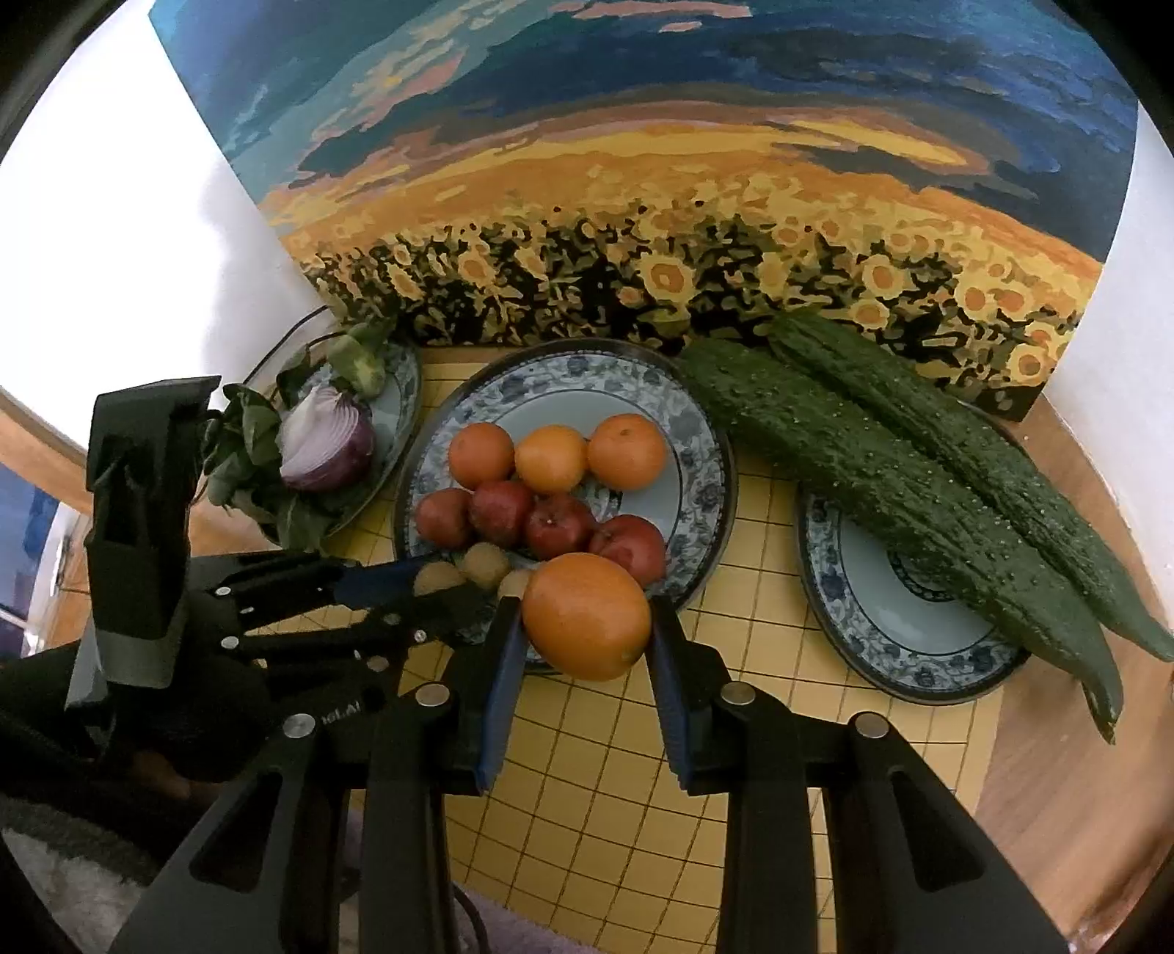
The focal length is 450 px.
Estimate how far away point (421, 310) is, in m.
0.276
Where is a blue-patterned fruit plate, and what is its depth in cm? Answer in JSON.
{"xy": [919, 643], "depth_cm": 14.6}
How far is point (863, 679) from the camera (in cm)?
15.2
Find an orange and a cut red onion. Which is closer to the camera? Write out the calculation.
Orange: pixel (585, 614), depth ≈ 10.0 cm
Cut red onion: pixel (328, 435), depth ≈ 22.8 cm
Comparison: 10.0 < 22.8
Closer to the camera: orange
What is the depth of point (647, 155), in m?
0.144
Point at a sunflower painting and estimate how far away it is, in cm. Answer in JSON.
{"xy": [658, 173], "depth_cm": 15.1}
